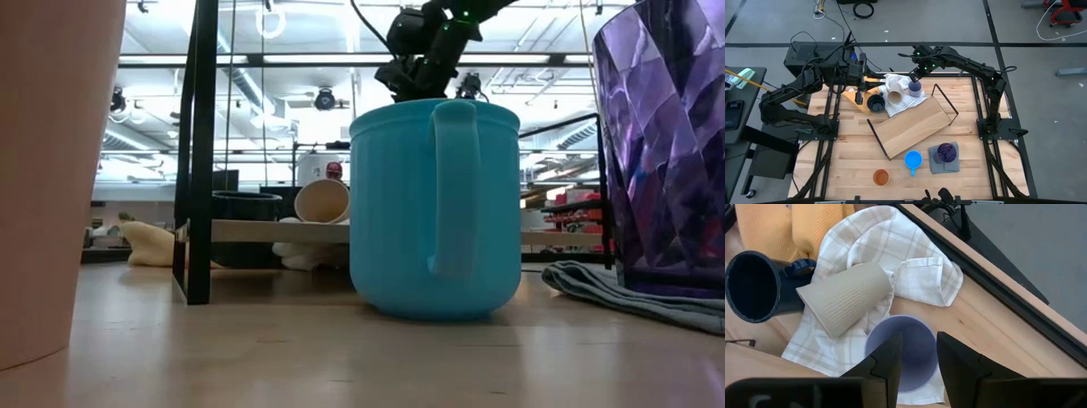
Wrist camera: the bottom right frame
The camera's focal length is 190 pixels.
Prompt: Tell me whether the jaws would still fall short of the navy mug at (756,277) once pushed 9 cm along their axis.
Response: yes

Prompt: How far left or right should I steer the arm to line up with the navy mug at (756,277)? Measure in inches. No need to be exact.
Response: It's 10 in to the left.

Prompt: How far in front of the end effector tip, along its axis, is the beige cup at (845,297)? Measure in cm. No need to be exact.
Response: About 12 cm along the axis.

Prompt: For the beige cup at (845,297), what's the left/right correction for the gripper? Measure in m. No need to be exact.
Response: About 0.08 m to the left, I think.

